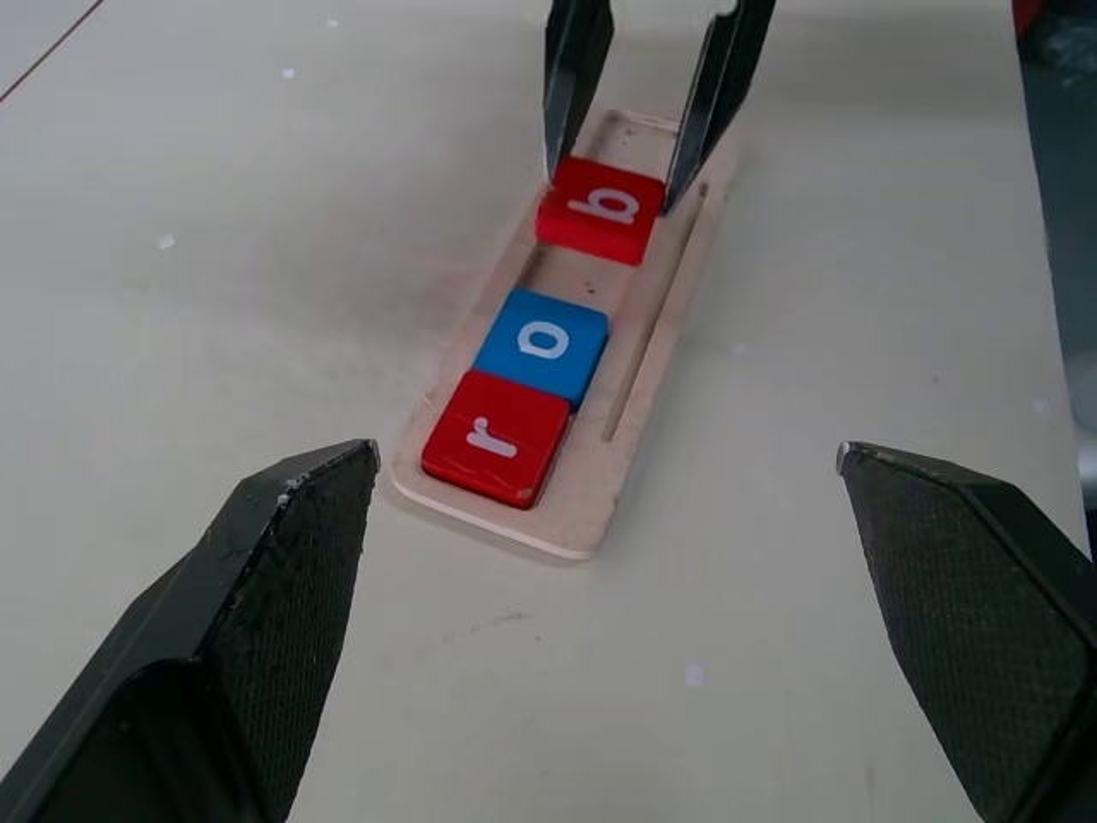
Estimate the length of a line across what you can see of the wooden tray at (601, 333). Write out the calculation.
True size: about 6.3 cm
Edge pixels: (484, 288), (669, 359)
Apparent size = sqrt((669 - 484)^2 + (359 - 288)^2) = 198 px
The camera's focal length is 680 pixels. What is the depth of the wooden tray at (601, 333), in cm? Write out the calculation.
Distance = focal length * true size / apparent size = 680 * 6.3 / 198 = 21.6 cm
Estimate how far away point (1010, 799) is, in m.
0.064
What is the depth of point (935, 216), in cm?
23.5
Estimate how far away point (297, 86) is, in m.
0.263
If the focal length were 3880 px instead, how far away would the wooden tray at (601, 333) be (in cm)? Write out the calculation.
Distance = focal length * true size / apparent size = 3880 * 6.3 / 198 = 123.5 cm
